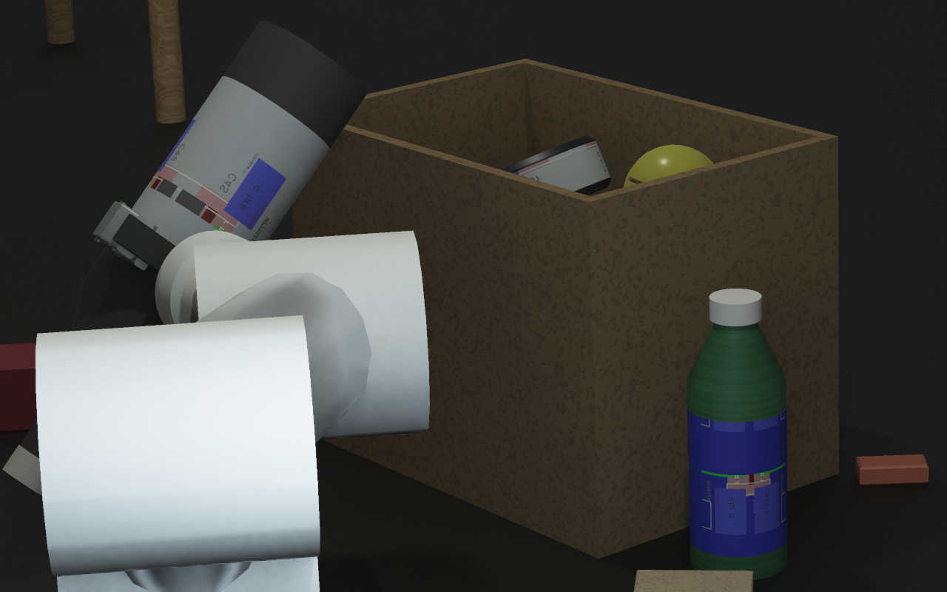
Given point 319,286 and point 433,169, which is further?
point 433,169

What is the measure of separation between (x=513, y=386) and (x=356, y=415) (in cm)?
28.5

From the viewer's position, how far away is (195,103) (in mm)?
2912

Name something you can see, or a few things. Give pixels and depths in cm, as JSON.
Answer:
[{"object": "bottle", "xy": [737, 443], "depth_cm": 174.6}]

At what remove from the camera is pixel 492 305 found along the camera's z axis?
1840 millimetres

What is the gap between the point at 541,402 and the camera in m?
1.82

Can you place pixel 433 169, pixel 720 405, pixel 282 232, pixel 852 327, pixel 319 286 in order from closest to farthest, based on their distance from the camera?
pixel 319 286 < pixel 720 405 < pixel 433 169 < pixel 852 327 < pixel 282 232

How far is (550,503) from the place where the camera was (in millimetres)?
1838

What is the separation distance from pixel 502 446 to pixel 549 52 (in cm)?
124.2

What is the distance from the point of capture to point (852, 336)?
2.18 metres

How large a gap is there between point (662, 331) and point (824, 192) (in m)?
0.15

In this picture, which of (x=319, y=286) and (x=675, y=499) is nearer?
(x=319, y=286)

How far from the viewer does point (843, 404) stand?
204.9cm

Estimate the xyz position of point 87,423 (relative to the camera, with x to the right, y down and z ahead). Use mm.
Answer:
(-161, 53, 1277)

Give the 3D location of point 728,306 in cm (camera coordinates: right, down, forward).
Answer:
(14.5, 0.6, 173.6)

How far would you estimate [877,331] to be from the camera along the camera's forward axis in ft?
7.19

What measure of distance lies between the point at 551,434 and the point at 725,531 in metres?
0.13

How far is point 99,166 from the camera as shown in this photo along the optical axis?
270.6 centimetres
